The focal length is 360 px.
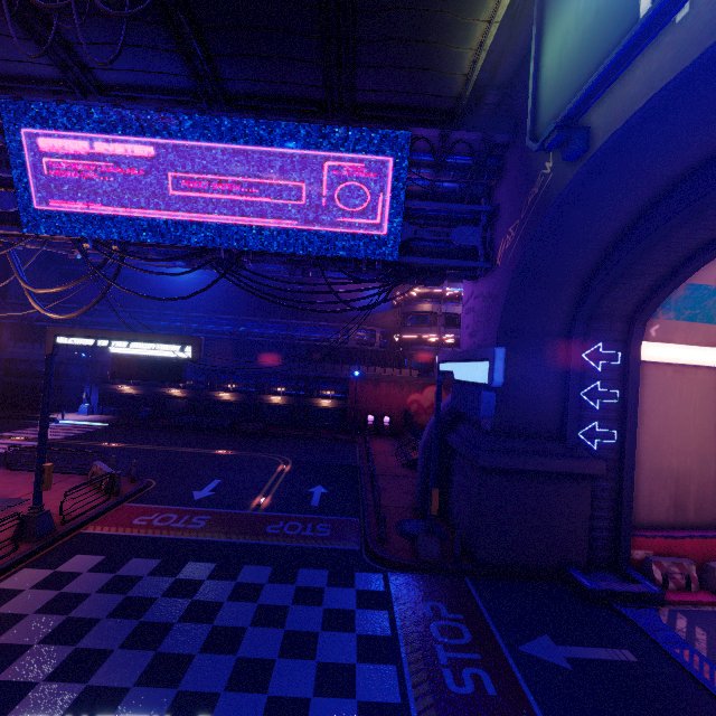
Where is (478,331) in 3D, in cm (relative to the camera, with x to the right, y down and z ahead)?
(507, -111, 1509)

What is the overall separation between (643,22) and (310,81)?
9.02 meters

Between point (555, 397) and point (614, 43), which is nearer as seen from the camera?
point (614, 43)

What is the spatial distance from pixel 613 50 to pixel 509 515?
41.5ft

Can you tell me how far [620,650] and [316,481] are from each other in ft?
48.2

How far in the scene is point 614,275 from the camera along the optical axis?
36.8 feet

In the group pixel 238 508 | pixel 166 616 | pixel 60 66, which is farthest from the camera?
pixel 238 508

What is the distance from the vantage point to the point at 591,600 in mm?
11133

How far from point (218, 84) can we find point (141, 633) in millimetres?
15980

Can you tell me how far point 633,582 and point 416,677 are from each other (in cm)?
885

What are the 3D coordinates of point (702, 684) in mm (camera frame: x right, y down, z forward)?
(7943, 7529, 8266)

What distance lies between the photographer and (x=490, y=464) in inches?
481

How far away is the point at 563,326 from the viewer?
12.9 meters

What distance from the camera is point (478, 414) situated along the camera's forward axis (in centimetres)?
847

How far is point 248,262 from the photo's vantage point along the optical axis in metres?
15.4

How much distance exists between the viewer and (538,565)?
12.4m

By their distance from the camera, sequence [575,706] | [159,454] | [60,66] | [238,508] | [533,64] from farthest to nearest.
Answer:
[159,454], [238,508], [60,66], [533,64], [575,706]

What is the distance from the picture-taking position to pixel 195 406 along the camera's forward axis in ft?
119

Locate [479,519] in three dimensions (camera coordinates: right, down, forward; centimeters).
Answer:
(422, 562, 1245)

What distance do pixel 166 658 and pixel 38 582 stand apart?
17.6 ft

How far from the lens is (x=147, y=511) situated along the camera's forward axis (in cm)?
1526

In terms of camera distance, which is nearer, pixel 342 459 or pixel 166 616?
pixel 166 616
